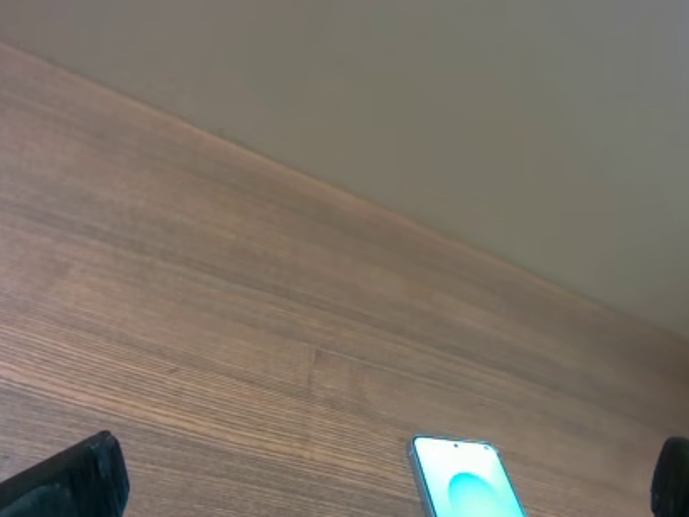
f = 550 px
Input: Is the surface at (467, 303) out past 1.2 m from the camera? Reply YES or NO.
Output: NO
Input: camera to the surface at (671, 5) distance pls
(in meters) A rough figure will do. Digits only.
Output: 0.52
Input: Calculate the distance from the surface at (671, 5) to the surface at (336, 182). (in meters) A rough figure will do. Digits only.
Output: 0.39
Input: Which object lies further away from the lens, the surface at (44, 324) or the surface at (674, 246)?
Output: surface at (674, 246)
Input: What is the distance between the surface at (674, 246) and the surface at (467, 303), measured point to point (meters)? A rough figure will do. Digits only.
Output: 0.34
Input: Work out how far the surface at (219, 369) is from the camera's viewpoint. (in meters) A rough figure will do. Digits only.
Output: 0.33
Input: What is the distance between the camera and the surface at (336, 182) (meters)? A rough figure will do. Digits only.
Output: 0.63
